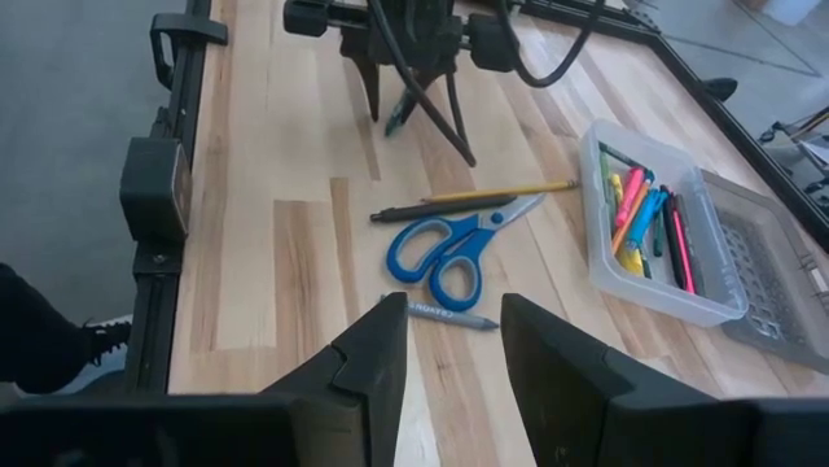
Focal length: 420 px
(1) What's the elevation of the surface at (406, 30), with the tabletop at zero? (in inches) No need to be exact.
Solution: 4
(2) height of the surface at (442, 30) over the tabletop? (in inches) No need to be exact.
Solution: 5
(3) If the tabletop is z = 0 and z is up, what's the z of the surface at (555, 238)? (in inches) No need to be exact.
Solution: 0
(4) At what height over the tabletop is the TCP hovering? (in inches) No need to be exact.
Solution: 6
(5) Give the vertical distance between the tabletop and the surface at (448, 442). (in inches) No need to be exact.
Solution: 0
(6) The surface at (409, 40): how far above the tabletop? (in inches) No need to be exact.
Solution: 4
